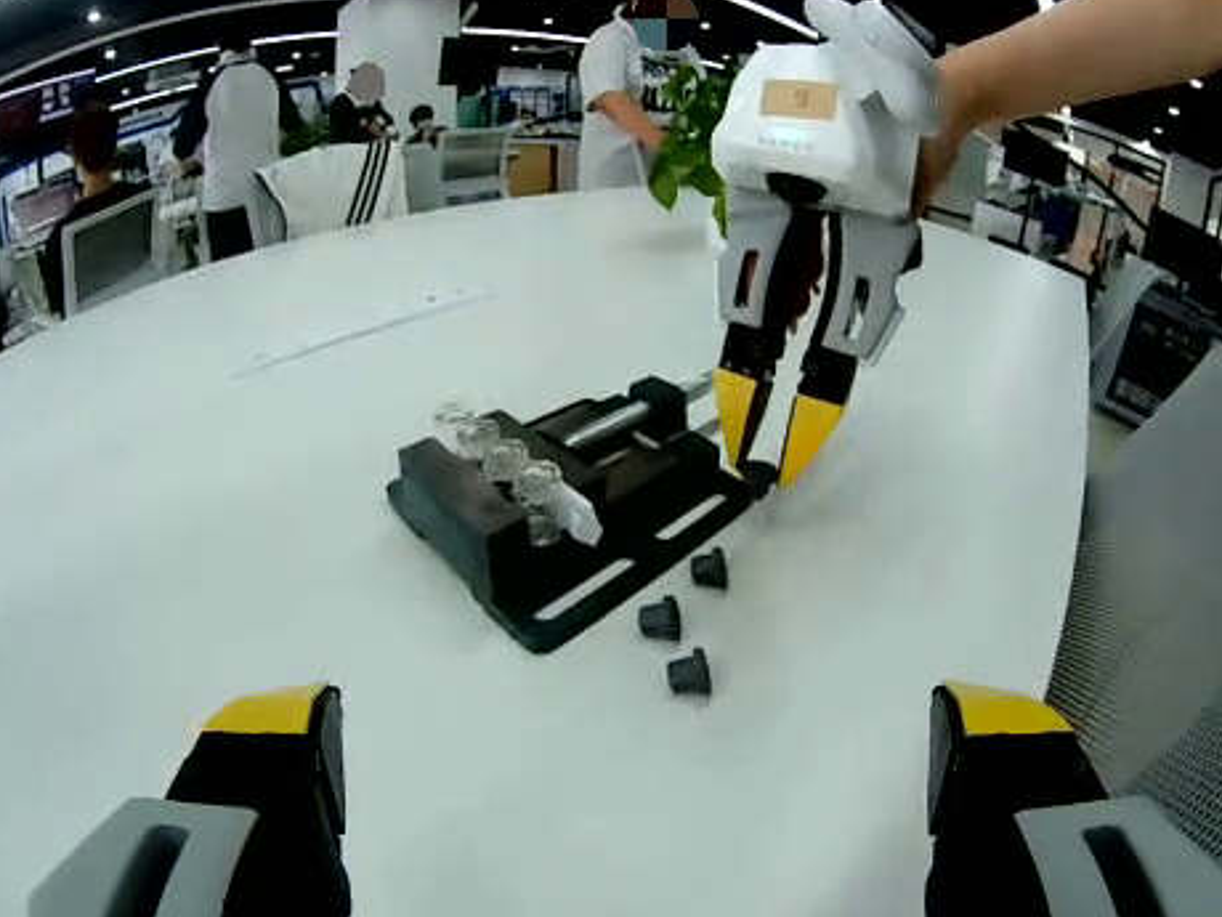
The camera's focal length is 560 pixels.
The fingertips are 3.0 inches off the table.
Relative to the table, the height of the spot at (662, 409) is 1.5 inches.
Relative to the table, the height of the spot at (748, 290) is 4.7 inches.
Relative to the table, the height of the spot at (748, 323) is 4.1 inches.
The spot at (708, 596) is 0.0 inches above the table.
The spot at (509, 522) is 1.7 inches above the table.
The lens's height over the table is 7.4 inches.
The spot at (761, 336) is 3.9 inches above the table.
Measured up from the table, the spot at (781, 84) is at 8.2 inches.
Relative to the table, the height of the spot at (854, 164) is 7.2 inches.
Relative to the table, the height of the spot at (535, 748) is 0.0 inches.
